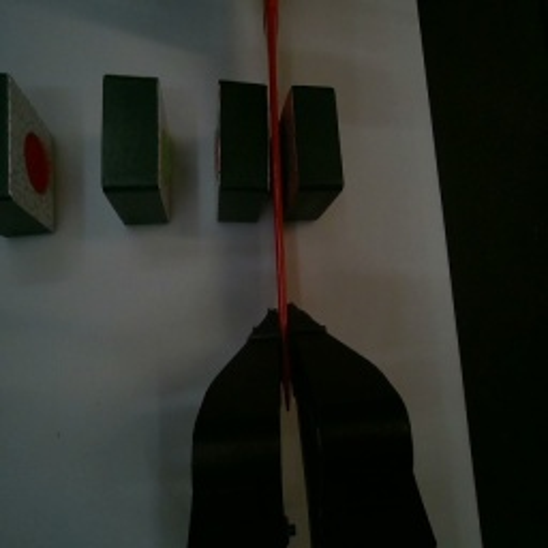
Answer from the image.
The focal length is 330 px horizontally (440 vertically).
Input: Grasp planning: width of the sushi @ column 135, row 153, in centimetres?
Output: 2.0 cm.
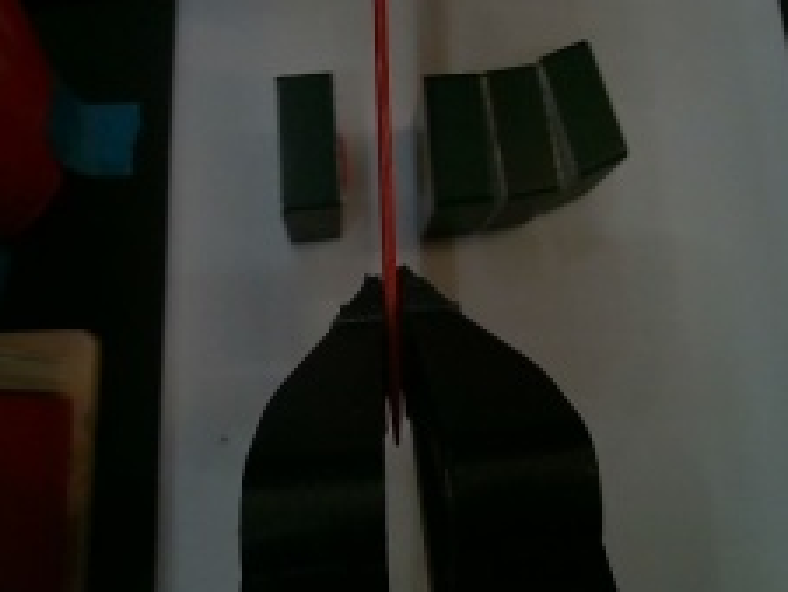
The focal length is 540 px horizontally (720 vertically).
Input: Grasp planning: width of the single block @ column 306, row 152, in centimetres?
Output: 1.7 cm.
